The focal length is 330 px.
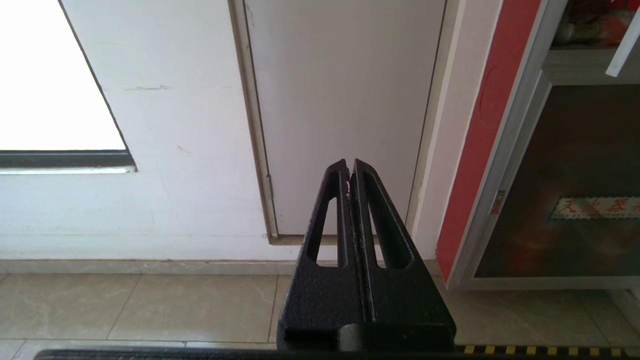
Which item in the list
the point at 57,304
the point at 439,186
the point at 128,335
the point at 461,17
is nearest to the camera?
the point at 461,17

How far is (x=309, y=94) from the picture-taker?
976mm

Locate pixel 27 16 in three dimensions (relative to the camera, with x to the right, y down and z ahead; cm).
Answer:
(-84.4, -48.6, 92.4)

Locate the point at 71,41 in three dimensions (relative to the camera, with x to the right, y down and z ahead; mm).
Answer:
(-746, -431, 957)

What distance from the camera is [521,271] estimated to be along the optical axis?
3.636 feet

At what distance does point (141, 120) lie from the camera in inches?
40.04

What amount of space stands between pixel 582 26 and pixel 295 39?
2.203ft

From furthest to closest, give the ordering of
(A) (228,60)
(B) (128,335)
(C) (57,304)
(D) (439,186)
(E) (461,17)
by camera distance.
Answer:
1. (C) (57,304)
2. (B) (128,335)
3. (D) (439,186)
4. (A) (228,60)
5. (E) (461,17)

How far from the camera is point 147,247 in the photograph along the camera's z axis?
1402mm

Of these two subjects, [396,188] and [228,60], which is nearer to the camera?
[228,60]

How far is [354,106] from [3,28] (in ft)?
3.489

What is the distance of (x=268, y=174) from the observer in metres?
1.166

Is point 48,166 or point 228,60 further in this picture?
point 48,166

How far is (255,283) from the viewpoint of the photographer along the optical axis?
1.402 metres

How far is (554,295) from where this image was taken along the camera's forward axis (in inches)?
50.76

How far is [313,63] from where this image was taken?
3.015 feet

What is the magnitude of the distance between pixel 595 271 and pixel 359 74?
3.415 ft

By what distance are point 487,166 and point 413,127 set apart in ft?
0.873

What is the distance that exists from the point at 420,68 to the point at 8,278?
1992mm

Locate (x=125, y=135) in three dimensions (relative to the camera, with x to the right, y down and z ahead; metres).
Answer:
(-0.642, -0.166, 1.055)

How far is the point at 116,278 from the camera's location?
4.799 feet

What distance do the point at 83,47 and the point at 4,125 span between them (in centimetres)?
56.8

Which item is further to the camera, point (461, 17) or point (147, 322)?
point (147, 322)
